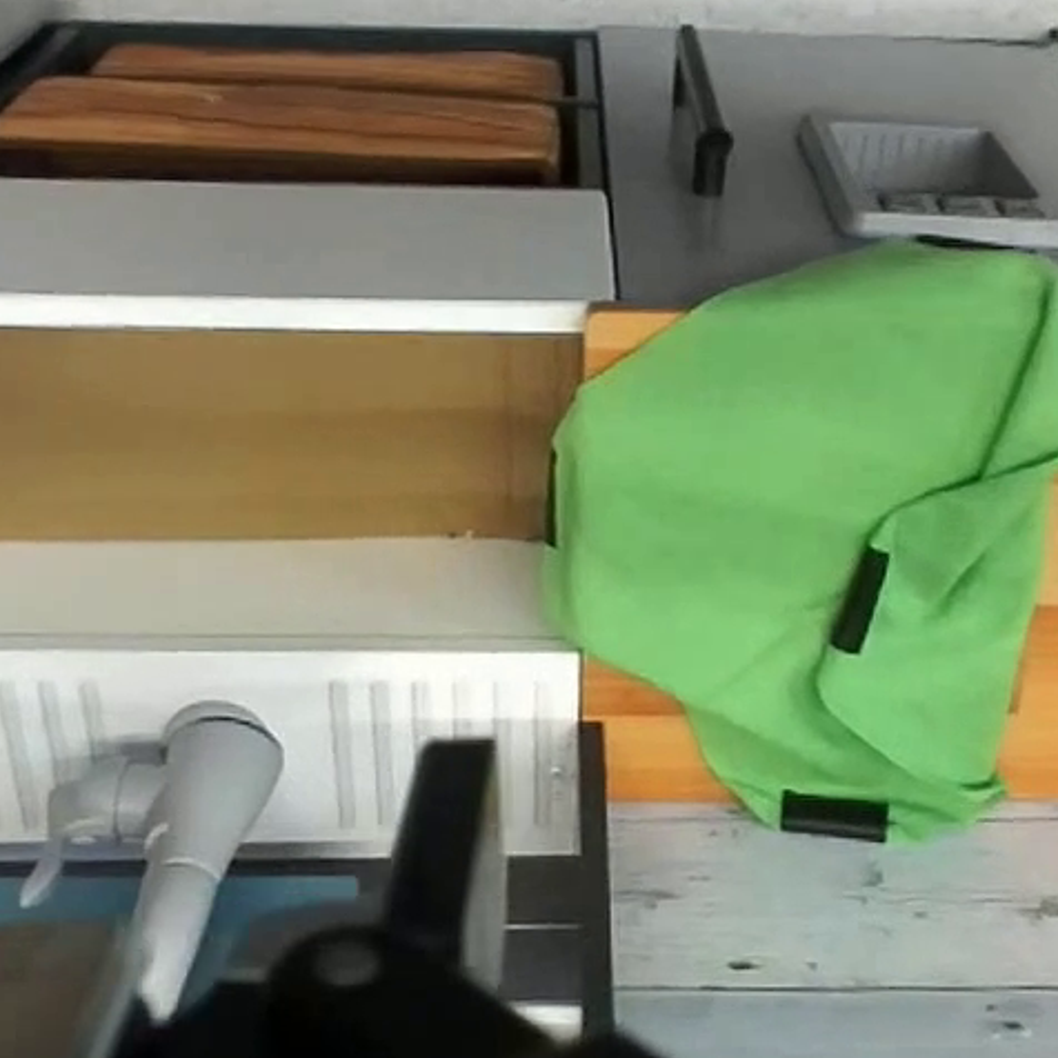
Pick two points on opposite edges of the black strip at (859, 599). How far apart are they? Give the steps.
Physical size ~ 4.8 cm
Endpoints: (842, 652), (877, 549)
Size in pixels = sqrt((877 - 842)**2 + (652 - 549)**2) = 109 px
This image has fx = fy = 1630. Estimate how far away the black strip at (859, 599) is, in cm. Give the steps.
Depth = focal length * physical size / size in pixels = 1630 * 4.8 / 109 = 71.8 cm
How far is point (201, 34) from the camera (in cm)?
111.0
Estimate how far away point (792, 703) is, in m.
0.739
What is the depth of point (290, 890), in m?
0.793
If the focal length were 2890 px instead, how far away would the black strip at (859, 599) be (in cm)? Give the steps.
Depth = focal length * physical size / size in pixels = 2890 * 4.8 / 109 = 127.3 cm
